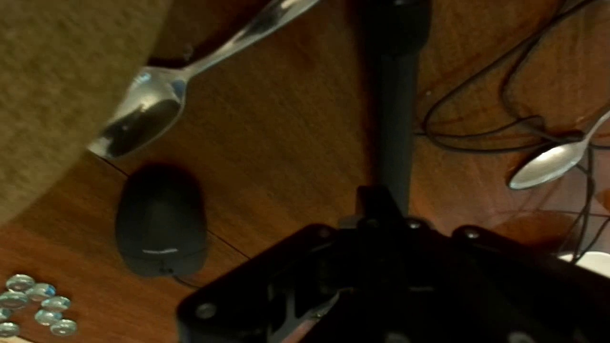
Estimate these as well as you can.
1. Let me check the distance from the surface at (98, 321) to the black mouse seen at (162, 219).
18.4 centimeters
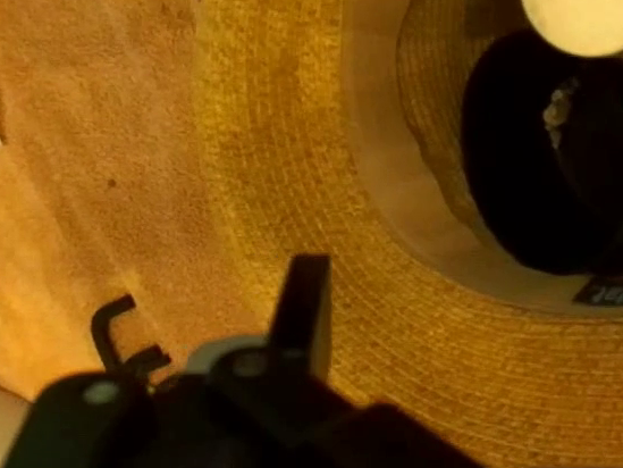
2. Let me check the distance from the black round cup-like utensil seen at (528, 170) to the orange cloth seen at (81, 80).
34.1 centimeters
